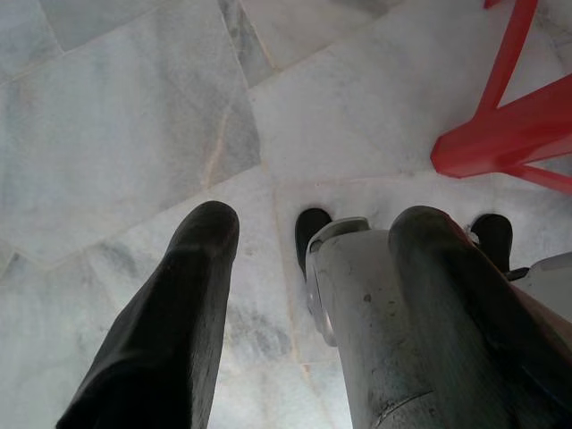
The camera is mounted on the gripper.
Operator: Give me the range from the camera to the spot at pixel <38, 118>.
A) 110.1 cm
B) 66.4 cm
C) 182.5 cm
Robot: B
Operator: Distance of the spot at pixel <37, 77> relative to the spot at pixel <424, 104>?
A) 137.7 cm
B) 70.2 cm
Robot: B
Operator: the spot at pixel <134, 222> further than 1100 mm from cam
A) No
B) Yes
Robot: A
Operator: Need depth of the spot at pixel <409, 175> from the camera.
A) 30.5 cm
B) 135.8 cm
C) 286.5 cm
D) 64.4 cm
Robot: D
